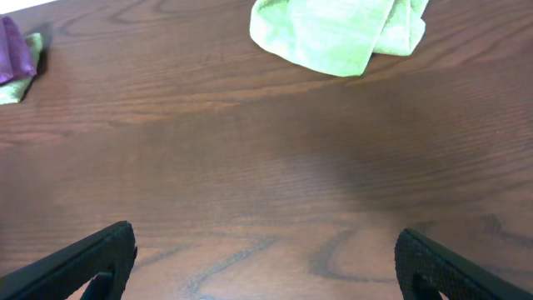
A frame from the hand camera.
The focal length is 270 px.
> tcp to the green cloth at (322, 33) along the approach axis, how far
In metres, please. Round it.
0.32 metres
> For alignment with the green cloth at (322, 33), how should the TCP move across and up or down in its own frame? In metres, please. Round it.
Right: 0.08 metres, up: 0.06 metres
